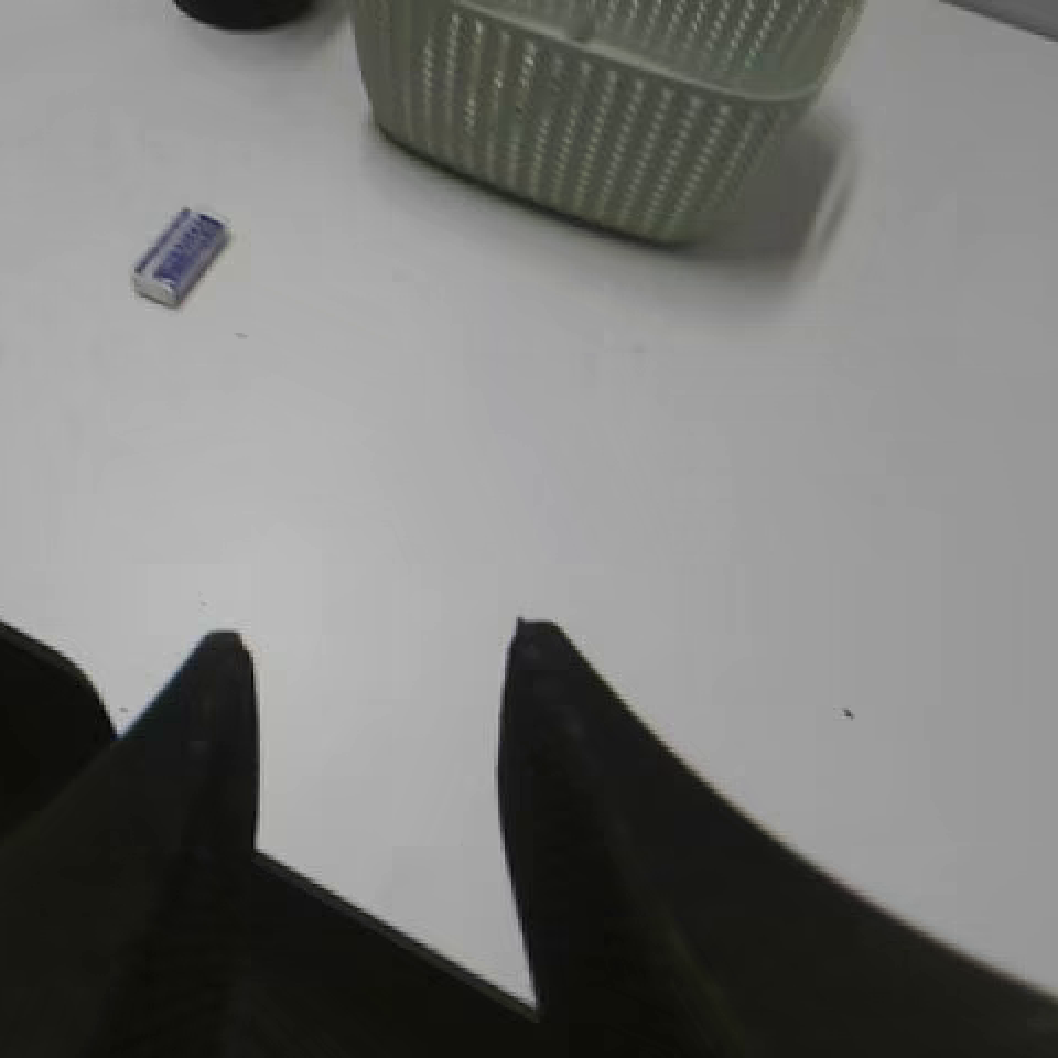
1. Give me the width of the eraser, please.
0.025 m
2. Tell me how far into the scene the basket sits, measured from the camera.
0.420 m
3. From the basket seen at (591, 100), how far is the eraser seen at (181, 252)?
0.175 m
